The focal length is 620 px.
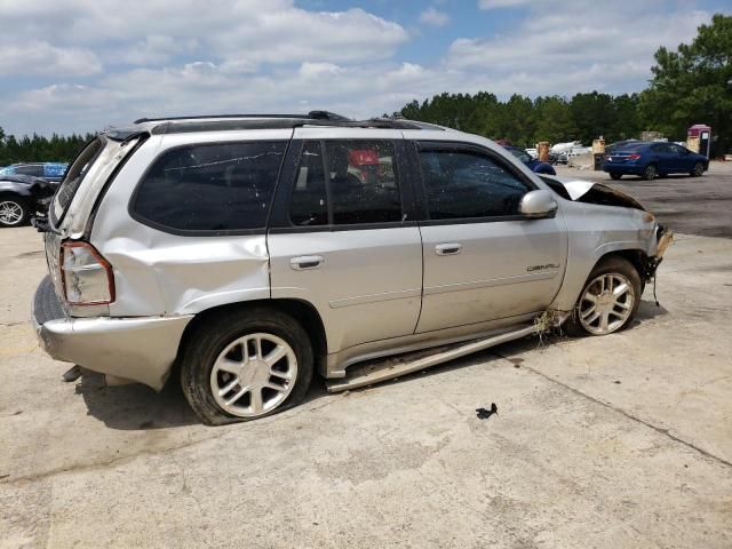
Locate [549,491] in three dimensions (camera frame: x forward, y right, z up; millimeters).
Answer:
(2932, 873, -1031)

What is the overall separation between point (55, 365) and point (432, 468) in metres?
3.21

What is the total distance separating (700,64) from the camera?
181 feet

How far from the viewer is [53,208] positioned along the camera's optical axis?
3.96m

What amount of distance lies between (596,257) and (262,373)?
8.80 ft

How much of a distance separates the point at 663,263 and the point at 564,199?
4.20m

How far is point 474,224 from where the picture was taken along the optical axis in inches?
164

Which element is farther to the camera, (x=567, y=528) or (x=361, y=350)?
(x=361, y=350)

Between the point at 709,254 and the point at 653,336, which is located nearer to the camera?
the point at 653,336

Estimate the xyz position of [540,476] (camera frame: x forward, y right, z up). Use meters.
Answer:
(3.05, 0.86, -1.00)

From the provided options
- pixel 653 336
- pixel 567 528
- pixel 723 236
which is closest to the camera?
pixel 567 528

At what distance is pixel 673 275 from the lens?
7348mm

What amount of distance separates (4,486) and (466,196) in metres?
3.16

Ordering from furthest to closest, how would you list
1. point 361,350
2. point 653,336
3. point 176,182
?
point 653,336, point 361,350, point 176,182

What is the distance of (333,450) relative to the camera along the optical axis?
3.36 metres

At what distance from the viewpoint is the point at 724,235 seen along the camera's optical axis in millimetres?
10391

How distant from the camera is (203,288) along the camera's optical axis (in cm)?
337

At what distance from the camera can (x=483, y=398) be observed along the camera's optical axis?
3.95 meters

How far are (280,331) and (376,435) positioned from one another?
32.4 inches

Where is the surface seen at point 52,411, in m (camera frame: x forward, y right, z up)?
(3.97, -2.02, -0.88)

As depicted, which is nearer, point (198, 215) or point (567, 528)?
point (567, 528)

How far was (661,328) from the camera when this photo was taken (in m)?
5.25

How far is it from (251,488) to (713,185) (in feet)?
72.9
